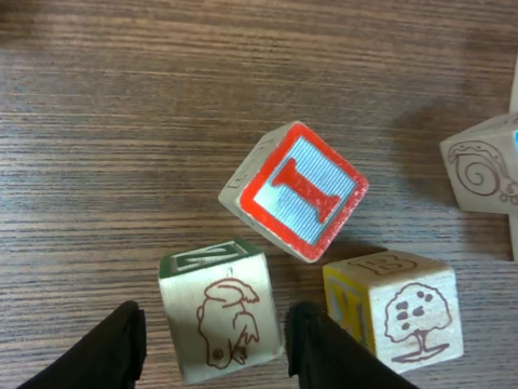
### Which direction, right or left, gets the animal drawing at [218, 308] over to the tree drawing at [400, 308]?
Right

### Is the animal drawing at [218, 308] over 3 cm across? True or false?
False

